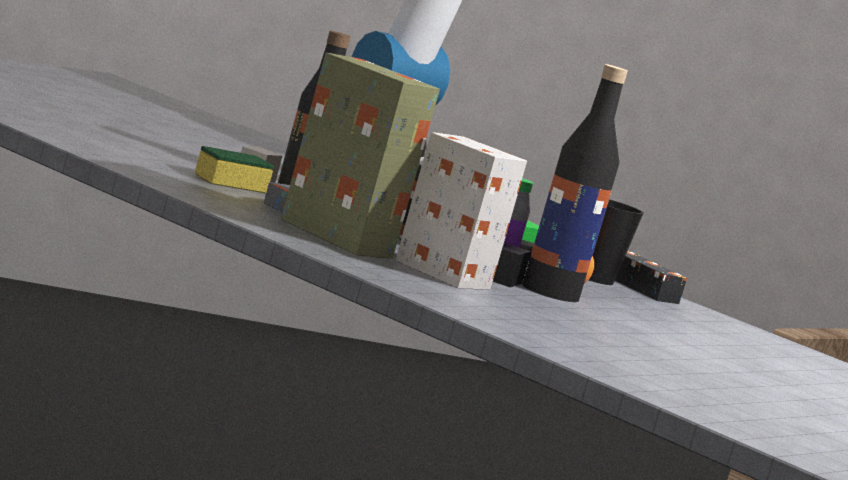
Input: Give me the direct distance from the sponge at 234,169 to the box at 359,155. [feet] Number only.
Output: 0.9
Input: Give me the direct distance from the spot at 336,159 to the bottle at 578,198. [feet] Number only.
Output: 1.0
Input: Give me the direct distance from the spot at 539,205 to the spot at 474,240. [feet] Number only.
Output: 11.4
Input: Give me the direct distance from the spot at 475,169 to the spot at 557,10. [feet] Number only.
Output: 11.1
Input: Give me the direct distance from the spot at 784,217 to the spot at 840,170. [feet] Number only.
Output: 0.7
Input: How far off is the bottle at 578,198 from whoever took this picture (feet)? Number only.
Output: 9.0
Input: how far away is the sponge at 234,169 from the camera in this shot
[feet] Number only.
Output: 9.6
